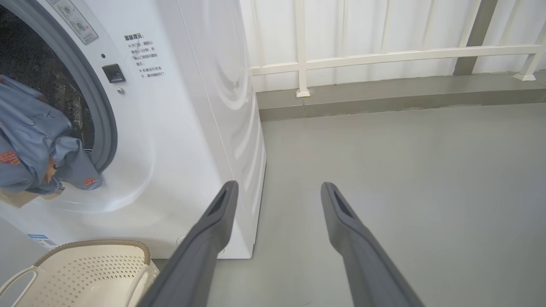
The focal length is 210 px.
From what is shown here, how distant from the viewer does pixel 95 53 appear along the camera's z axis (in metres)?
0.245

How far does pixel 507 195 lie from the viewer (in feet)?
1.760

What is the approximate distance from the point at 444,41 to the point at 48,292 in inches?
64.77

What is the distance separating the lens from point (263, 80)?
113.5cm

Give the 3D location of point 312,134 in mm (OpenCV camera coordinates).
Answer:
(176, -82, 927)

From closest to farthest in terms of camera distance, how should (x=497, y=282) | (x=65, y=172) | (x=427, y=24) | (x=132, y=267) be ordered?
(x=65, y=172)
(x=497, y=282)
(x=132, y=267)
(x=427, y=24)

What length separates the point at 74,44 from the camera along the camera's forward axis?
9.44 inches

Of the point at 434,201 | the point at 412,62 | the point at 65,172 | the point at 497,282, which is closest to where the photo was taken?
the point at 65,172

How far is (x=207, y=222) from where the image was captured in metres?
0.074

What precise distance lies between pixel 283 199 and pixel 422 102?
2.712ft

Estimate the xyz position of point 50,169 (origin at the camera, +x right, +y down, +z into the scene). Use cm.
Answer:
(-34.0, 2.6, 30.1)

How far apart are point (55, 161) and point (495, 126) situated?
1.302m

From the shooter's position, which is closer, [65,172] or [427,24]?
[65,172]

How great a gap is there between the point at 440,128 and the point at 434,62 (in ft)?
1.579

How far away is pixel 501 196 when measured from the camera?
0.538 metres

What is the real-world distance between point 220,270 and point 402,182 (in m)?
0.573

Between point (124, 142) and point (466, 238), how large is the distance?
0.734m

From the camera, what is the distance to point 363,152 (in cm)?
77.6

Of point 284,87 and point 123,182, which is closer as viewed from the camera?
point 123,182

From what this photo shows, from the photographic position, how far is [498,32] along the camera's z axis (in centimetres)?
90.6

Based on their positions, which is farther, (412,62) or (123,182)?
(412,62)

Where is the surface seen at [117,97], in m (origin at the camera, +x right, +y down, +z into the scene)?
(-0.213, -0.076, 0.279)

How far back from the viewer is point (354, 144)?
2.696ft
